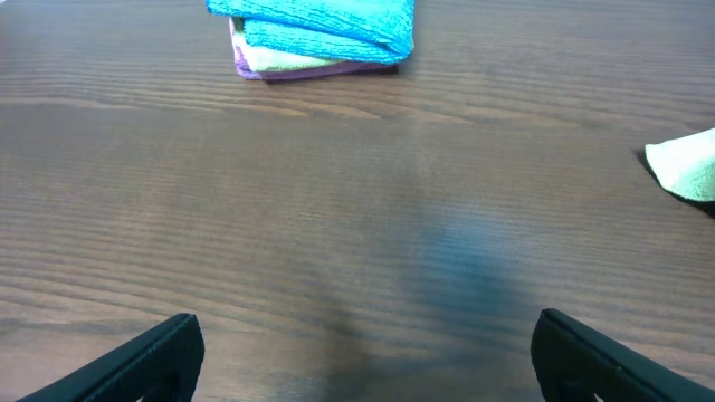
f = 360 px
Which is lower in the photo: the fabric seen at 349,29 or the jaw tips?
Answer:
The jaw tips.
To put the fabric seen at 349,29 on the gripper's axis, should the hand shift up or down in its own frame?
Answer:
Up.
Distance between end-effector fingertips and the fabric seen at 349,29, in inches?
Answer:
9.7 inches.
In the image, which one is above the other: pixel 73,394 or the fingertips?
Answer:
The fingertips.
